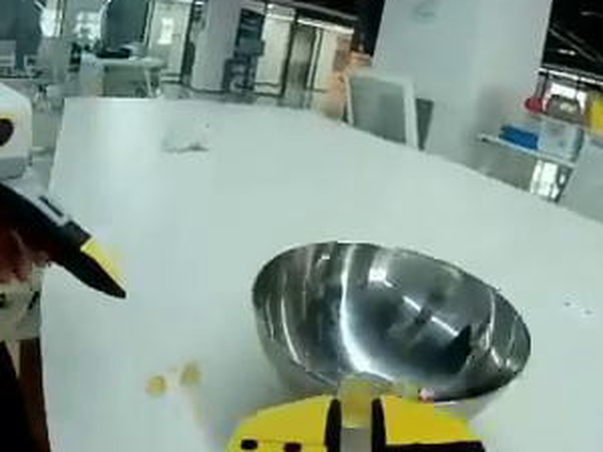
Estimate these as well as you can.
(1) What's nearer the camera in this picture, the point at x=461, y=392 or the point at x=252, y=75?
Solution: Pretty sure it's the point at x=461, y=392.
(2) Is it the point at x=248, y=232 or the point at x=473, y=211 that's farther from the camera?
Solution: It would be the point at x=473, y=211.
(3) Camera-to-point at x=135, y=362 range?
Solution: Around 30.9 cm.
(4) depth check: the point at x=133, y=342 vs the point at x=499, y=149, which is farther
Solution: The point at x=499, y=149 is the more distant one.
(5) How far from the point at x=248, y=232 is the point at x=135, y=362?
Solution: They're about 29.9 cm apart.
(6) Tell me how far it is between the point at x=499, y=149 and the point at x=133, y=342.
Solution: About 307.6 cm apart.
